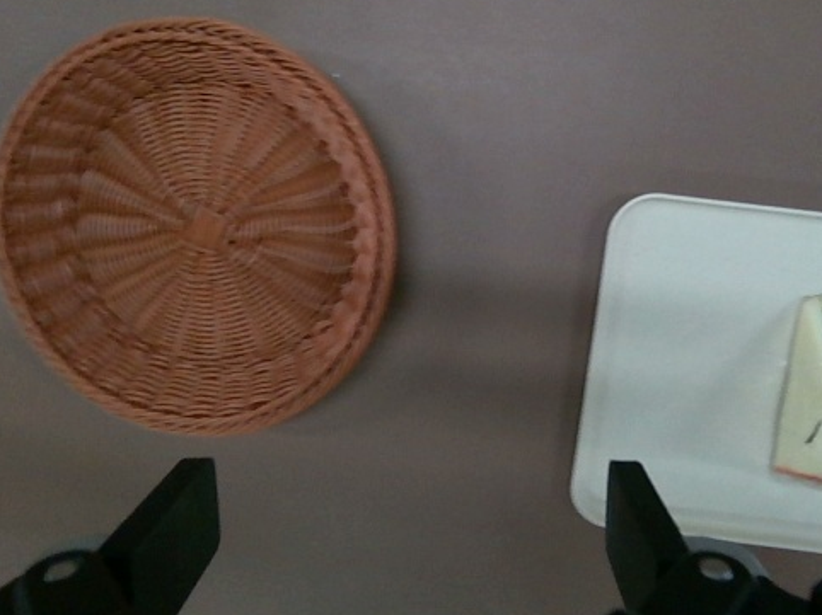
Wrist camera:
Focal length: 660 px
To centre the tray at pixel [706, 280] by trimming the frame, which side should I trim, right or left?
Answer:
Left
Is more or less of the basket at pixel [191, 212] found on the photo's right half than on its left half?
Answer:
Less
